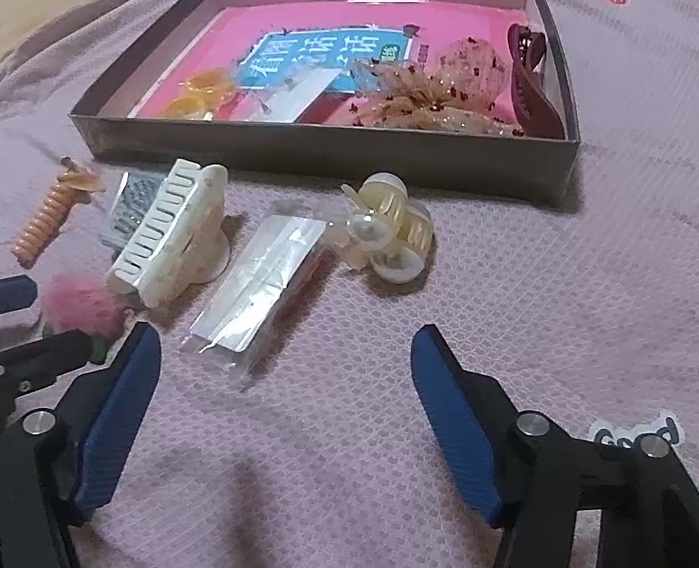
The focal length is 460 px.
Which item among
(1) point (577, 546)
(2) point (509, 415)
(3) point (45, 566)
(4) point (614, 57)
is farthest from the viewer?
(4) point (614, 57)

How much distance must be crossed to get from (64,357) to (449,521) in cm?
16.3

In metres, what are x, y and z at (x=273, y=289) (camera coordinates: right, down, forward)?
(-0.031, 0.003, 0.187)

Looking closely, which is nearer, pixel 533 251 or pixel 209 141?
pixel 533 251

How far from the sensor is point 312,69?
266mm

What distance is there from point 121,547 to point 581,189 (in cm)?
27.1

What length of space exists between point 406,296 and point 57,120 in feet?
1.04

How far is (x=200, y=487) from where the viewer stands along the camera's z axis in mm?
159

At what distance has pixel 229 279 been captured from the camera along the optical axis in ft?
0.66

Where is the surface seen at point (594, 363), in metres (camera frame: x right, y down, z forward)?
(0.103, 0.036, 0.169)

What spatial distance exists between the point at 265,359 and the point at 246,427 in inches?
1.20

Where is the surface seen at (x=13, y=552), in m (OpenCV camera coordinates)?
(-0.044, 0.041, 0.043)

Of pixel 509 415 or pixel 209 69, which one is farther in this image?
pixel 209 69

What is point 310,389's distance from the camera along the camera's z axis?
0.585ft

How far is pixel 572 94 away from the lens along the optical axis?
19.9 centimetres

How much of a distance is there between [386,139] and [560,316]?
0.11 m

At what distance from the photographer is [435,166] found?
0.691ft

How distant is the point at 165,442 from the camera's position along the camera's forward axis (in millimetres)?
169

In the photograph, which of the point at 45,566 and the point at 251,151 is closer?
the point at 45,566

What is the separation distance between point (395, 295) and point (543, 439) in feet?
0.41

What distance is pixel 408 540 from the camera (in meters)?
0.14

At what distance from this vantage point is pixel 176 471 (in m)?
0.16

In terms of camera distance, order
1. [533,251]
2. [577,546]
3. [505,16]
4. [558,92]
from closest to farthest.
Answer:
[577,546] → [533,251] → [558,92] → [505,16]
